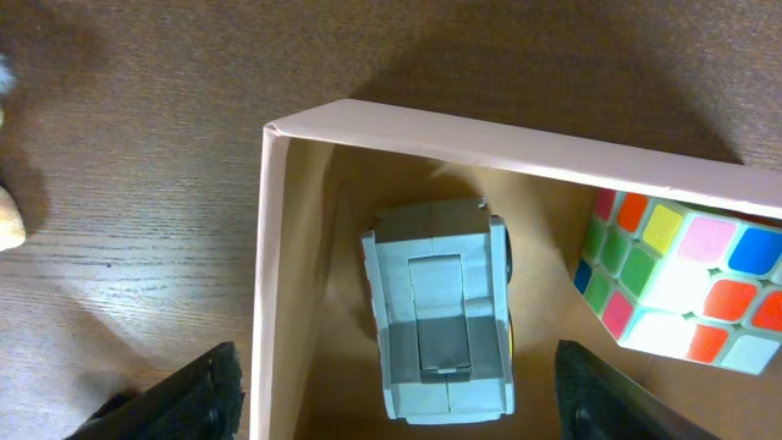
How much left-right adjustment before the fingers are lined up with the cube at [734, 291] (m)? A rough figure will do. 0.12 m to the right.
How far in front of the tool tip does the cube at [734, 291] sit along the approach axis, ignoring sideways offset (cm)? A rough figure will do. 4 cm.
